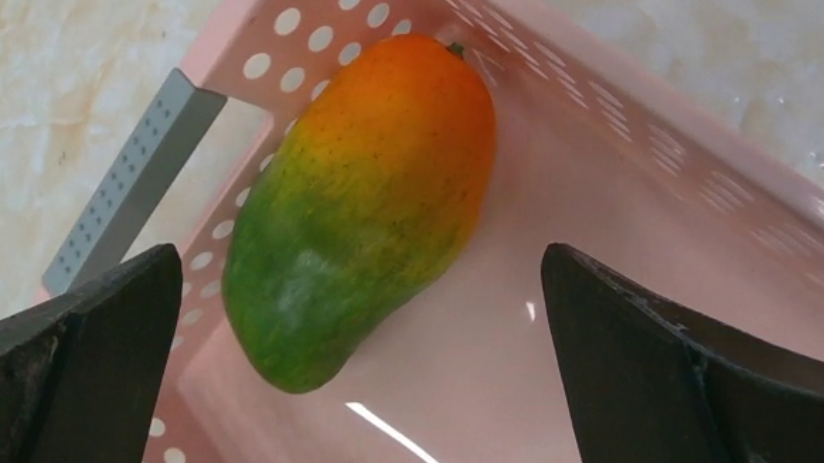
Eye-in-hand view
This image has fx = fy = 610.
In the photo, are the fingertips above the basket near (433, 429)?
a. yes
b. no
a.

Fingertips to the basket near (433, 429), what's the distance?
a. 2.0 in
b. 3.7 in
b.

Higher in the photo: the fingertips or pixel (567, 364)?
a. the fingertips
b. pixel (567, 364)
a.

